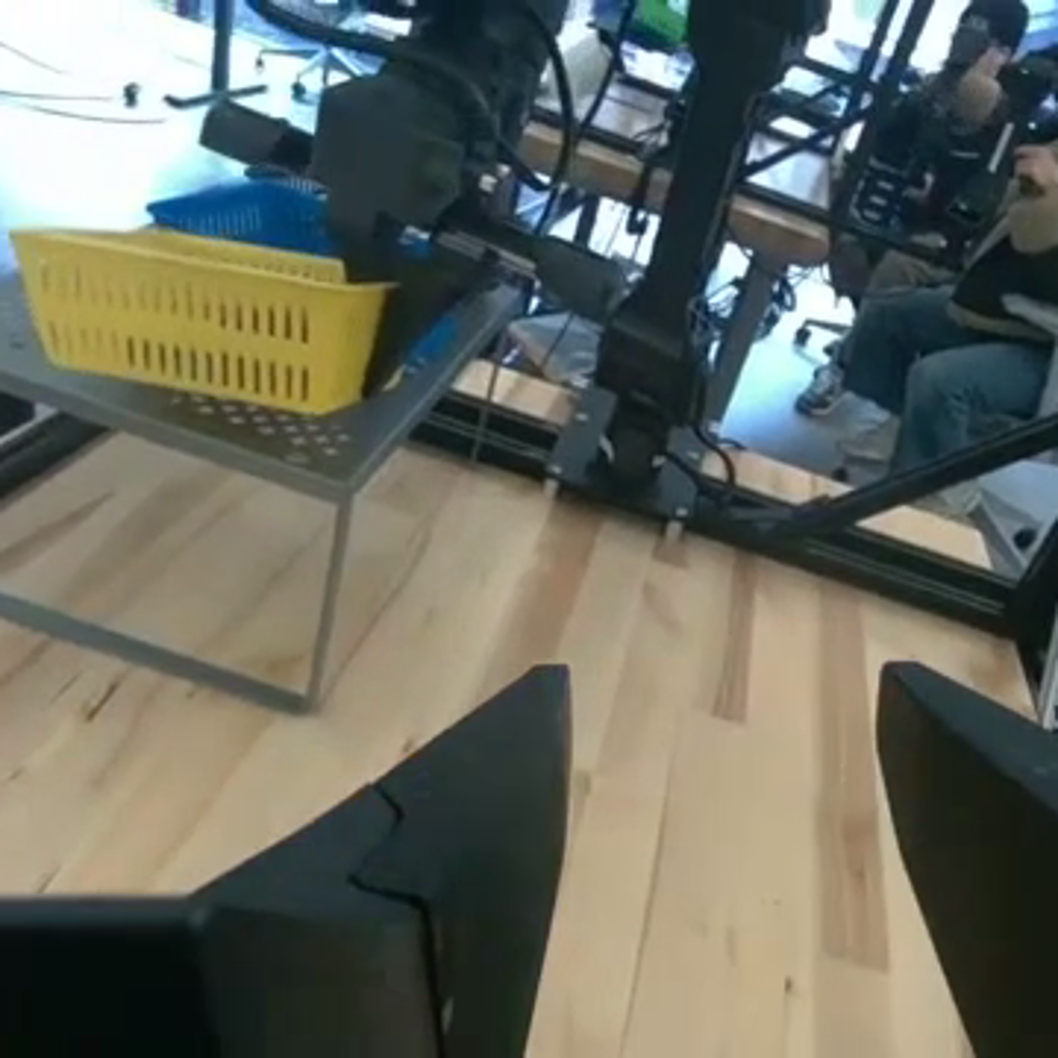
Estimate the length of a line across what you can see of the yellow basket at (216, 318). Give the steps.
True size ≈ 13.6 cm
Edge pixels: (25, 285), (372, 345)
Size in the image = √((372 - 25)² + (345 - 285)²) = 352 px
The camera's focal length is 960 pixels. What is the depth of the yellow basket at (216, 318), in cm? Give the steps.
Depth = focal length × true size / size in the image = 960 × 13.6 / 352 = 37.1 cm
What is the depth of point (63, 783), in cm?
44.4
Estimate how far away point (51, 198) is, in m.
3.056
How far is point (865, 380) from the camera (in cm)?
277.4
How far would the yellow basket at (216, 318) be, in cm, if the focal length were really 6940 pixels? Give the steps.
Depth = focal length × true size / size in the image = 6940 × 13.6 / 352 = 268.1 cm
